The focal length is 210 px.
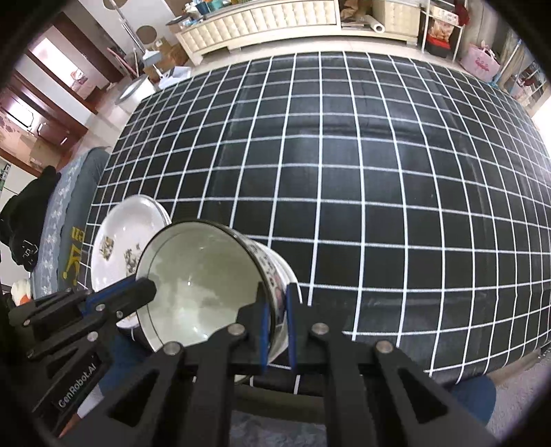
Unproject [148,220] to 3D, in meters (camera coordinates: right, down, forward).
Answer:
(-0.182, -0.019, 0.259)

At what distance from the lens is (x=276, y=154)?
0.899ft

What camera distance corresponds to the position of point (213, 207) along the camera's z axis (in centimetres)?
27.5

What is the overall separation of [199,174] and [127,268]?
183 mm

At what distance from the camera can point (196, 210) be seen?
0.922 ft

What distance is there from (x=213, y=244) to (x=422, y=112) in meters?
0.362

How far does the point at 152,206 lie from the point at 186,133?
0.177 meters

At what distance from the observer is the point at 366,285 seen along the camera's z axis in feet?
0.678

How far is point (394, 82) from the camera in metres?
0.266

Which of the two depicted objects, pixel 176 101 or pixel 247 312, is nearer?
pixel 247 312

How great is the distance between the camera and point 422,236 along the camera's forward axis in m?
0.203

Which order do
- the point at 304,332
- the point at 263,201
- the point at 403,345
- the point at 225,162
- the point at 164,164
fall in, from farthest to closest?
1. the point at 164,164
2. the point at 225,162
3. the point at 263,201
4. the point at 403,345
5. the point at 304,332

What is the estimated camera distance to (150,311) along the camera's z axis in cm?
13.5

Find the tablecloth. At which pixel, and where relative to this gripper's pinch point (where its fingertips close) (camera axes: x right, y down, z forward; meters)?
(344, 154), offset (0.087, -0.139, 0.122)

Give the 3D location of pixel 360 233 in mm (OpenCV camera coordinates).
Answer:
(93, 0, 222)

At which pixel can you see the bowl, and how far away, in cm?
(199, 279), 15.6 cm

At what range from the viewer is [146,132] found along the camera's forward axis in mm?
381

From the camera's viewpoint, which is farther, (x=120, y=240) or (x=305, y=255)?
(x=120, y=240)

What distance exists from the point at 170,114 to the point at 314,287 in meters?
0.457
